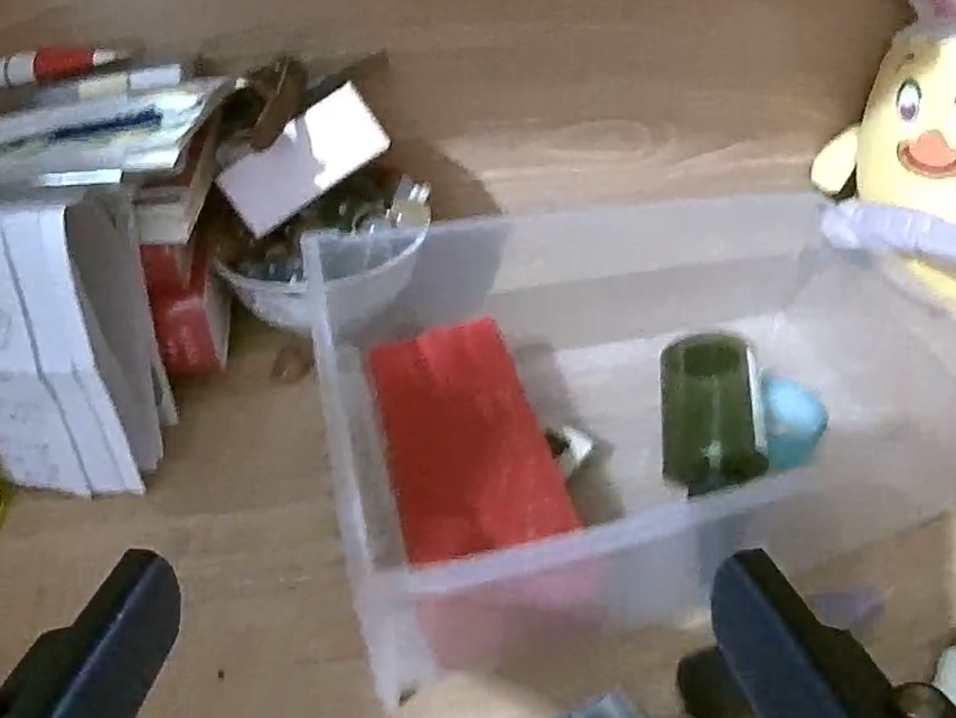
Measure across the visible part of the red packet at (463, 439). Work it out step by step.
Physical size ≈ 5.6 cm
Edges: (385, 457), (539, 422)
Size in the image = sqrt((539 - 385)^2 + (457 - 422)^2) = 158 px
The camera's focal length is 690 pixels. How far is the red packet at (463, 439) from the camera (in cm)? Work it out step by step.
Distance = focal length * physical size / size in the image = 690 * 5.6 / 158 = 24.5 cm
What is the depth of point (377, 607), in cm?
15.3
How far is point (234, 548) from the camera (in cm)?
24.9
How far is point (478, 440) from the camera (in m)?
0.242
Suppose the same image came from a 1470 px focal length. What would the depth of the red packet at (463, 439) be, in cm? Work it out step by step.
Distance = focal length * physical size / size in the image = 1470 * 5.6 / 158 = 52.1 cm
